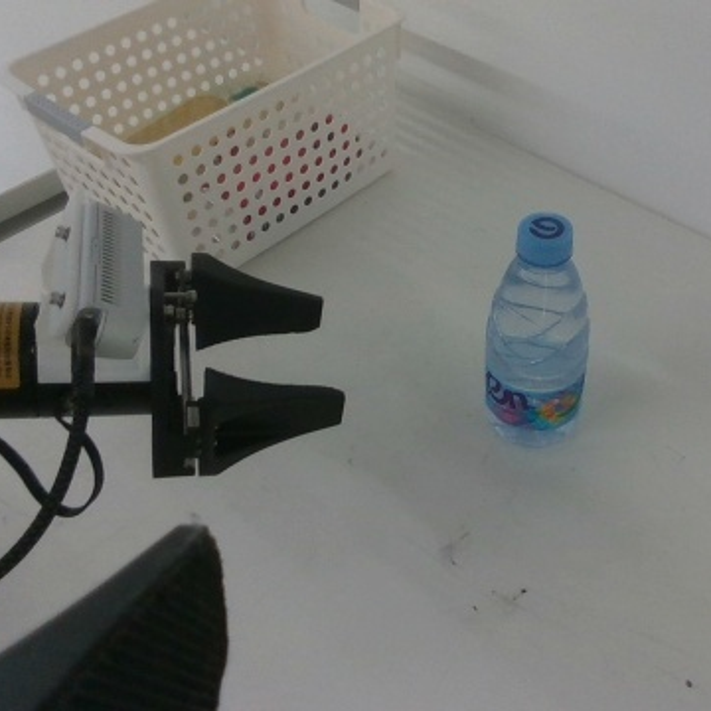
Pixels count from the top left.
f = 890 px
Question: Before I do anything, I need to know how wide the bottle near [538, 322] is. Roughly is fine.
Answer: Around 6 centimeters

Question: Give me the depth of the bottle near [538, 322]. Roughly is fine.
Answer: Around 52 centimeters

